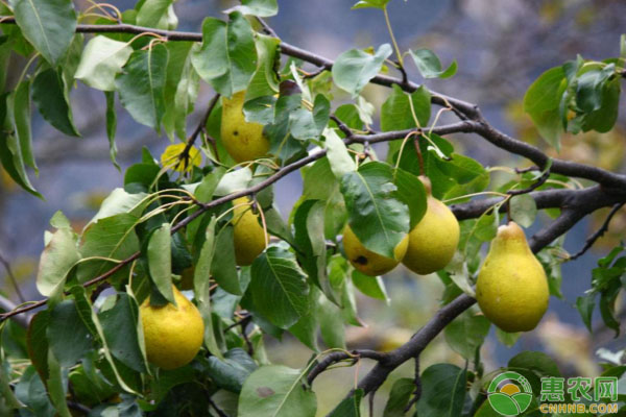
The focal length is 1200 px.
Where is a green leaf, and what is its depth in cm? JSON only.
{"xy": [375, 207], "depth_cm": 93.1}
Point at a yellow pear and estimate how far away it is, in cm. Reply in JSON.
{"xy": [512, 283], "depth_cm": 104.3}
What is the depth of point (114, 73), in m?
1.02
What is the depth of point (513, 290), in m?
1.04
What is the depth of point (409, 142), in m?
1.05
